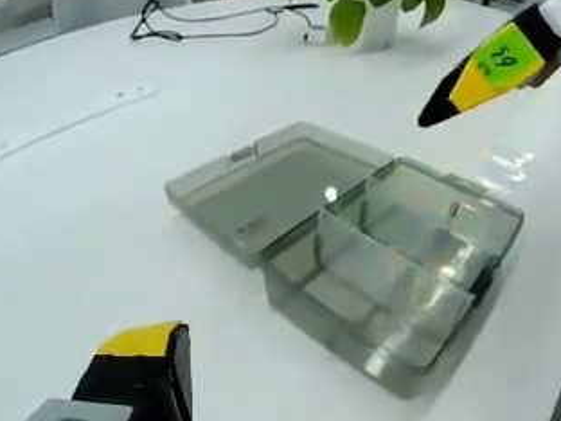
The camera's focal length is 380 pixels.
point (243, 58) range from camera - 0.626 metres
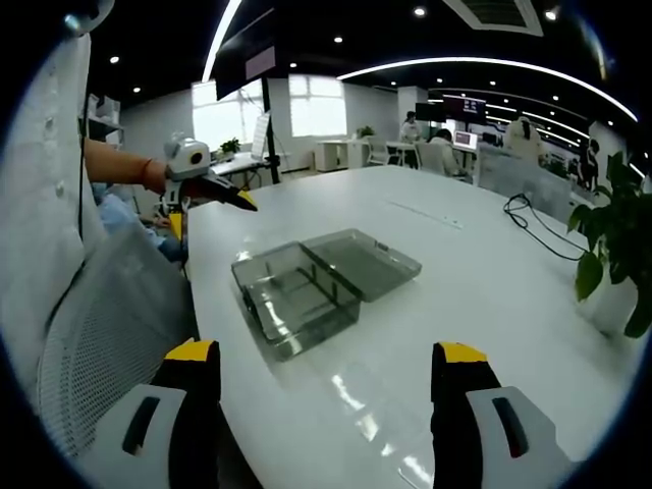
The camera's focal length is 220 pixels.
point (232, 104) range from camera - 3.640 metres
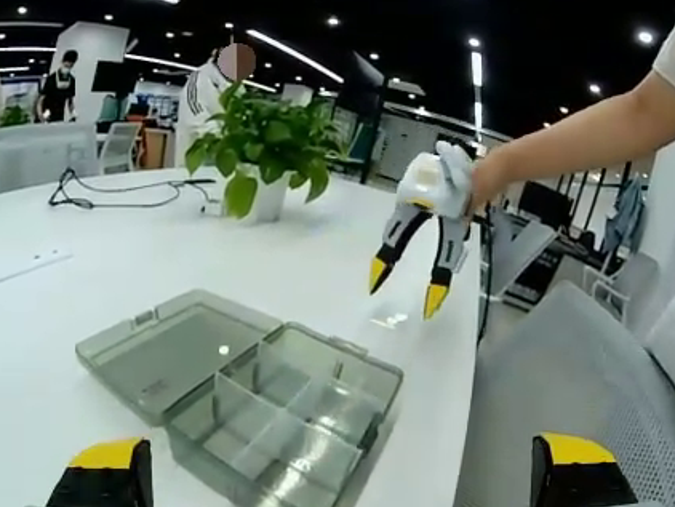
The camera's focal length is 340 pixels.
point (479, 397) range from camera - 0.331 metres
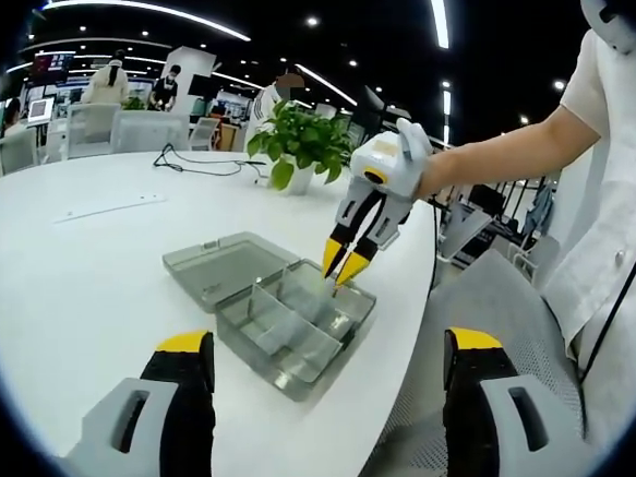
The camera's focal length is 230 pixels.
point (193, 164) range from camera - 0.773 metres
